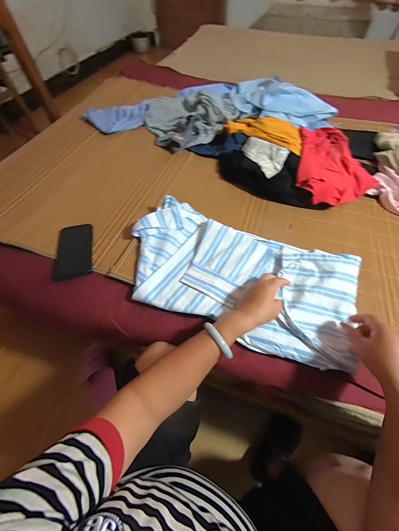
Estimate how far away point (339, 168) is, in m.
0.63
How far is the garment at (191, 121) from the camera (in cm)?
81.6
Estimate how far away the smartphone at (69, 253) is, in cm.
54.3
